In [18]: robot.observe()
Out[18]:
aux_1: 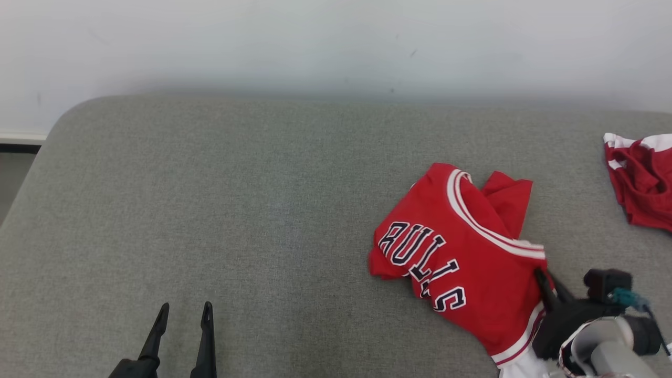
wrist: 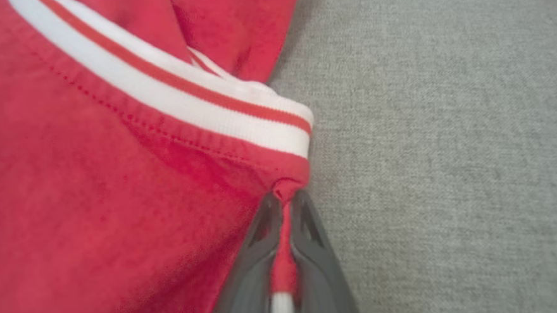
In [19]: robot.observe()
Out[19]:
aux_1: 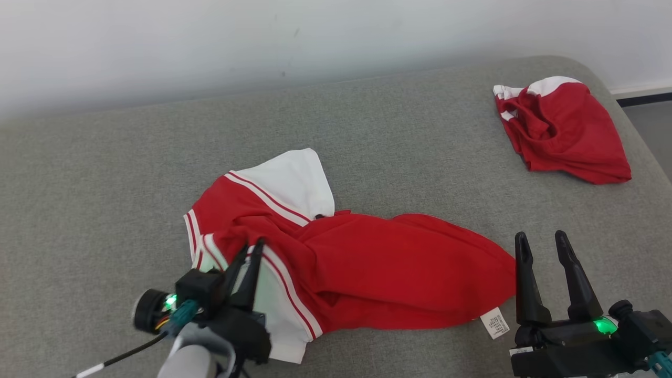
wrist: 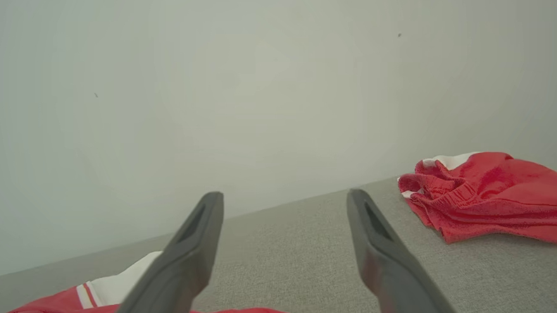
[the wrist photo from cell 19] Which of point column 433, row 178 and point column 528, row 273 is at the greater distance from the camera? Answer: Point column 433, row 178
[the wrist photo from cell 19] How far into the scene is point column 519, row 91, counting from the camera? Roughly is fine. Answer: Around 58 cm
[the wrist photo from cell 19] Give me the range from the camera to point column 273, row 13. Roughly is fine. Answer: Around 57 cm
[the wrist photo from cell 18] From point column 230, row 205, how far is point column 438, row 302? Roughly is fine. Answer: Around 7 cm
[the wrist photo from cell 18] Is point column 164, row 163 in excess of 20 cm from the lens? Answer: No
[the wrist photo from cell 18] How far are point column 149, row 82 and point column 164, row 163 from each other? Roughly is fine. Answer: Around 3 cm
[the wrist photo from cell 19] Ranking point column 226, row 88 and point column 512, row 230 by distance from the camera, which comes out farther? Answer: Point column 226, row 88
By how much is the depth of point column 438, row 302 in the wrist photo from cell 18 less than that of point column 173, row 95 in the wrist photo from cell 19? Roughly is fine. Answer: 53 cm
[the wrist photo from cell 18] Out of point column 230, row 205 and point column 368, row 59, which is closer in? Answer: Point column 230, row 205
